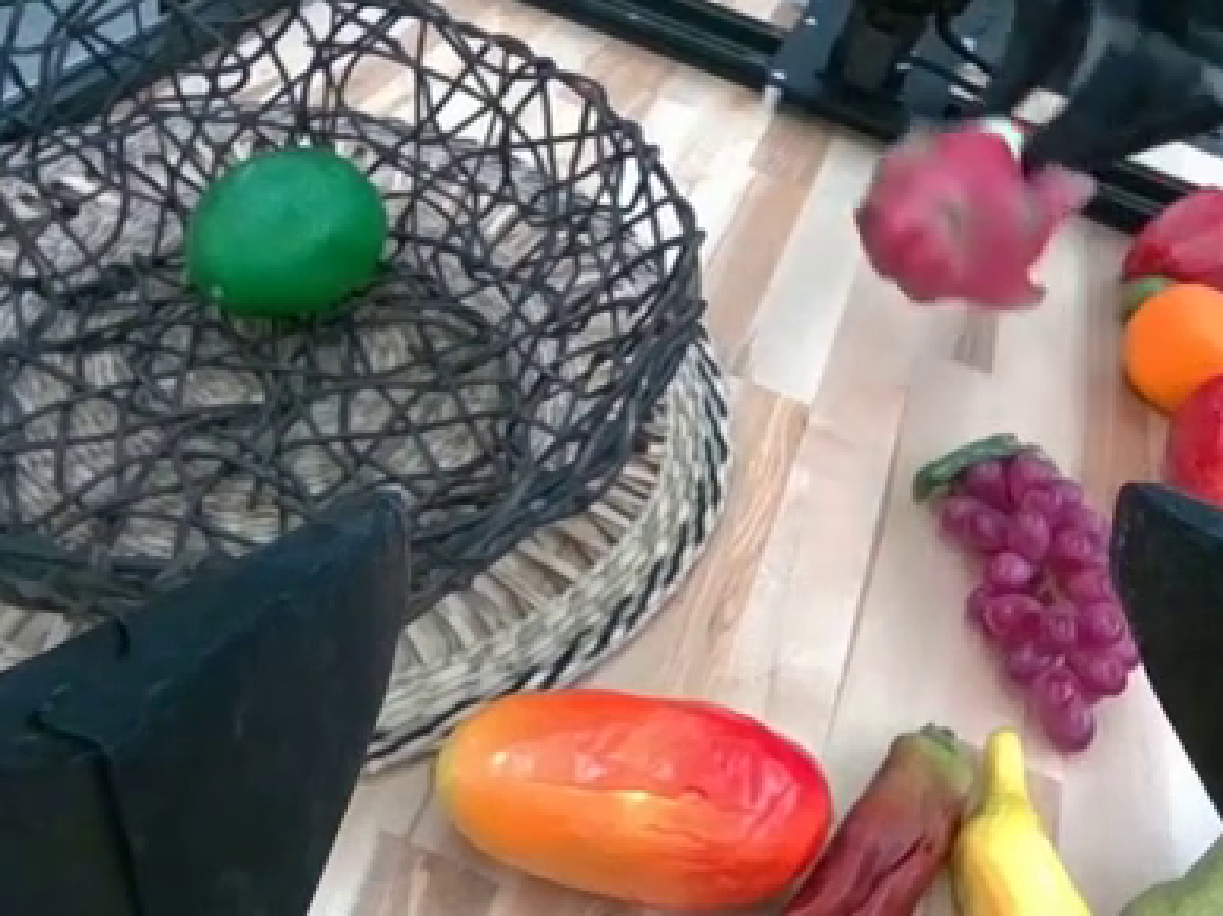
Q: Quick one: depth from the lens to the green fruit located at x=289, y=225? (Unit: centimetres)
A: 40.9 cm
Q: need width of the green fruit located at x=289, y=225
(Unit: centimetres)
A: 7.8 cm
